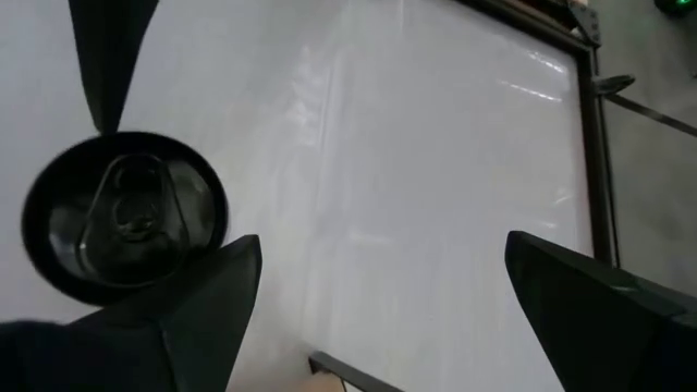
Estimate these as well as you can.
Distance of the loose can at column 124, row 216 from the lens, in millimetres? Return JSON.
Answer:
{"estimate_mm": 103}
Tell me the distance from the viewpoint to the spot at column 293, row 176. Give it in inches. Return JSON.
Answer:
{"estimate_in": 11.7}
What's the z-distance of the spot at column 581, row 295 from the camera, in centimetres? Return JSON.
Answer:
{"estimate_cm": 8.0}
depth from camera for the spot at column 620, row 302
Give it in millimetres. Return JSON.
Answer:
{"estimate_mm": 71}
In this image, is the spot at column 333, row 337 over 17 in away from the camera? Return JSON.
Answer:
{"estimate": false}
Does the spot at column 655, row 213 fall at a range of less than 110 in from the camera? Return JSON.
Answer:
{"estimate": true}
